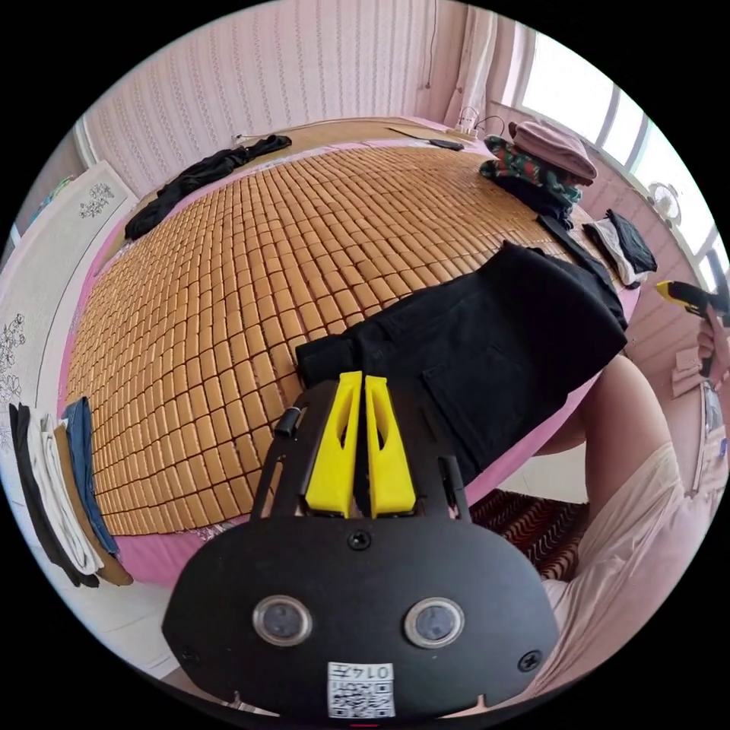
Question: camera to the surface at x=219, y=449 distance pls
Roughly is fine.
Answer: About 25 cm.

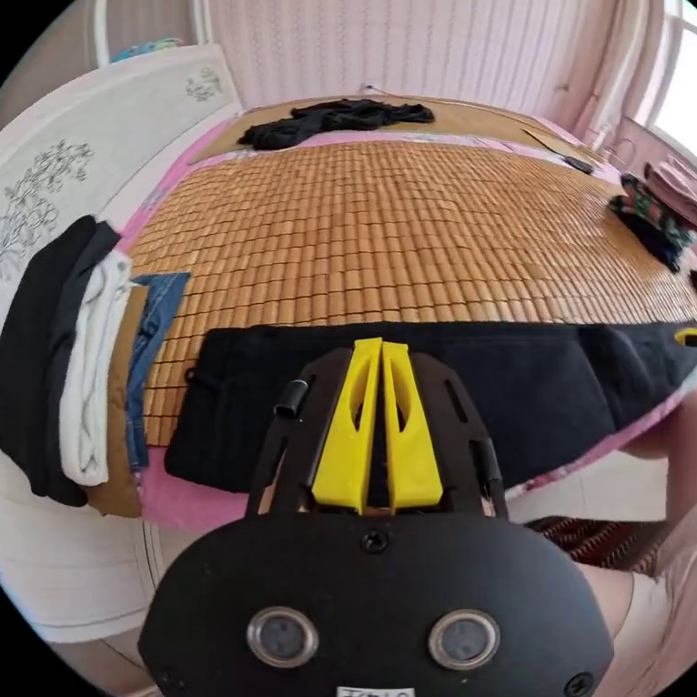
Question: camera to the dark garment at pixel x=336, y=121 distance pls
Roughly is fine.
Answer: About 91 cm.

